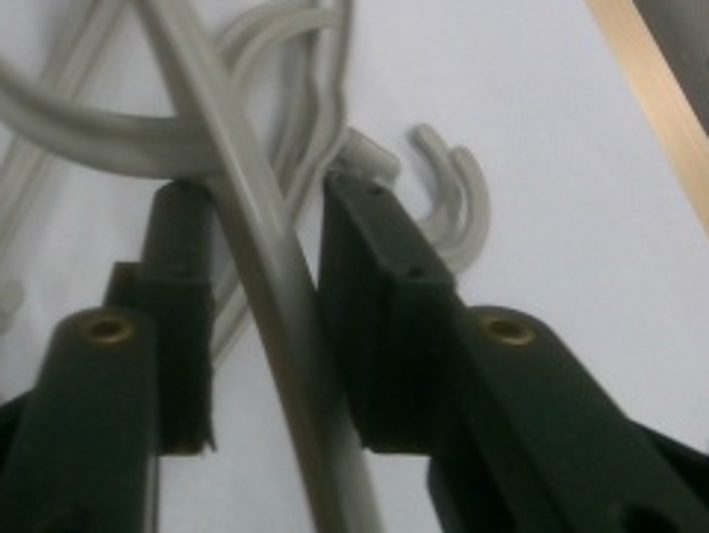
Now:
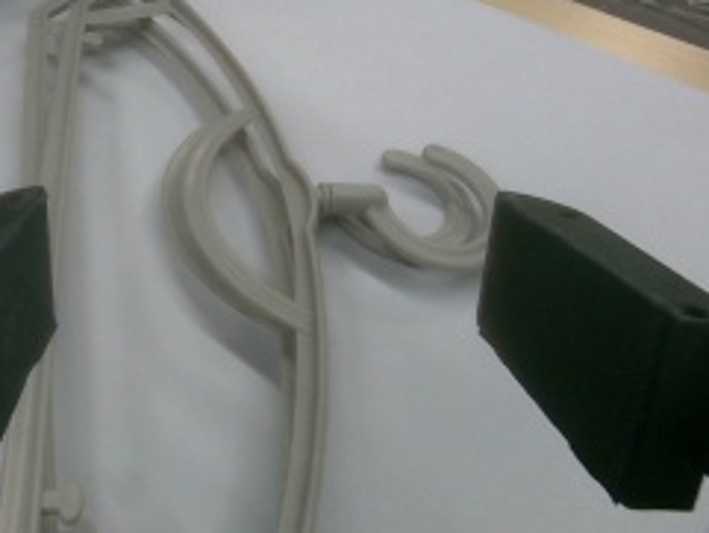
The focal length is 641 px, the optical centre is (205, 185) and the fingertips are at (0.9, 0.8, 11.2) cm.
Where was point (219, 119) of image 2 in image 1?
[304, 3]
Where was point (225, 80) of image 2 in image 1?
out of view
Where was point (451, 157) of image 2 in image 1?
[472, 169]
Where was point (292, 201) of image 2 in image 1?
[322, 128]
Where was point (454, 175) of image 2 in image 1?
[463, 184]
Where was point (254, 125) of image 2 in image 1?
[330, 32]
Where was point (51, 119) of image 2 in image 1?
out of view
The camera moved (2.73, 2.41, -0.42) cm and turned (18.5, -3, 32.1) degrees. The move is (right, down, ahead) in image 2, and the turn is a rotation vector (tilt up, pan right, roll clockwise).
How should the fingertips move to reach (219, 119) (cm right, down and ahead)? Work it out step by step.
Match in image 1: (304, 3)
Lens distortion: small
With the camera's turn undone = (304, 3) rotated by (-18.5, 3, -32.1) degrees = (279, 172)
Disparity in x = 279 - 219 = 60 px
Pixels from centre = 279 - 205 = 74 px
Depth = (focal length * move right - pixels from centre * move ahead) / disparity = (641 * 2.73 - 74 * (-0.42)) / 60 = (1749.93 - (-31.08)) / 60 = 1781.01 / 60 = 29.7 cm
Right of the camera = (x - centre x) * depth / focal length = (219 - 205) * 29.7 / 641 = 0.6 cm
Down from the camera = (y - centre y) * depth / focal length = (119 - 185) * 29.7 / 641 = -3.1 cm
Offset = (right, down, depth) - fingertips = (0.6, -3.1, 29.7) - (0.9, 0.8, 11.2) = (-0.3, -3.9, 18.5) cm
Between the fingers? no
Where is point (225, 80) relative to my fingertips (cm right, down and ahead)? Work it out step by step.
Match in image 1: out of view, so can't triangulate
Estimated depth ≈ 33.5 cm
Right of the camera = (x - centre x) * depth / focal length = (225 - 205) * 33.5 / 641 = 1.0 cm
Down from the camera = (y - centre y) * depth / focal length = (80 - 185) * 33.5 / 641 = -5.5 cm
Offset = (right, down, depth) - fingertips = (1.0, -5.5, 33.5) - (0.9, 0.8, 11.2) = (0.1, -6.3, 22.3) cm
Between the fingers? no
